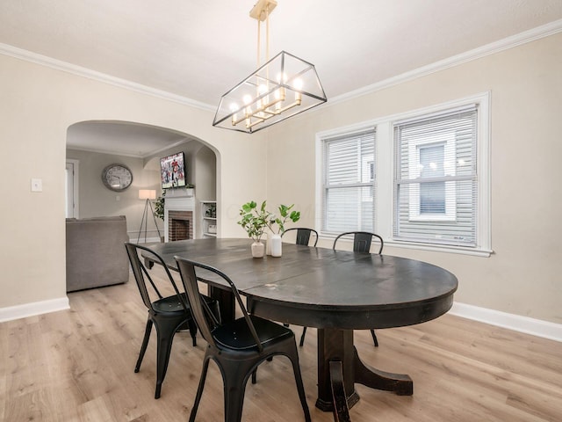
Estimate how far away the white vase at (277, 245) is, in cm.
207.6
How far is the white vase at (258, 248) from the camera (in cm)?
199.6
